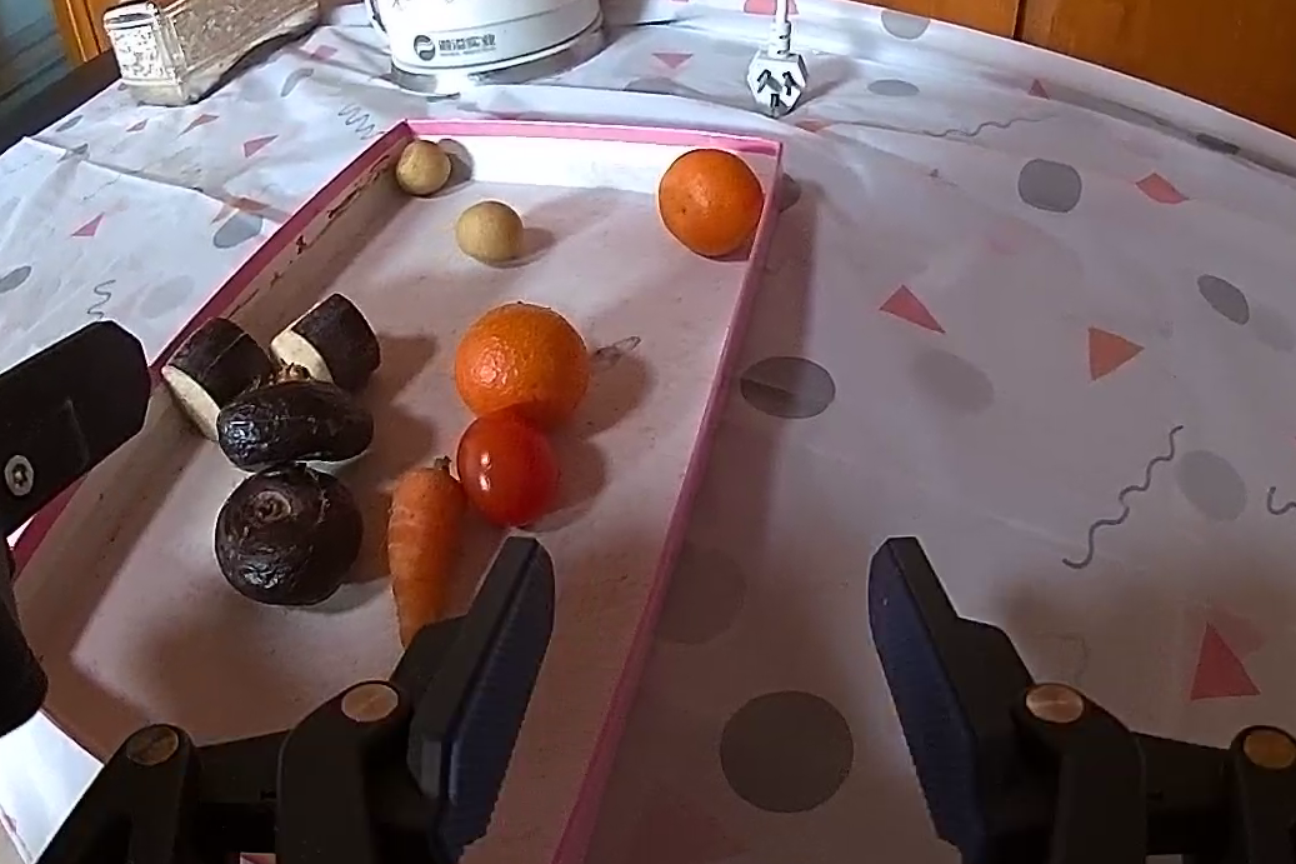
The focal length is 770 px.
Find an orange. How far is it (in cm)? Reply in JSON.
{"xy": [521, 358], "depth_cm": 21.4}
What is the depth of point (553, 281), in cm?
29.0
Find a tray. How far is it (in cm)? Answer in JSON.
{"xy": [139, 634], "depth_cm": 17.0}
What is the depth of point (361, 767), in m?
0.06
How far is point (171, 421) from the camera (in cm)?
22.2
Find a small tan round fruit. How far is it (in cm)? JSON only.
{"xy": [486, 228], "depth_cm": 29.3}
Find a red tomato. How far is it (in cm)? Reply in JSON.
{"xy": [508, 470], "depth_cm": 19.6}
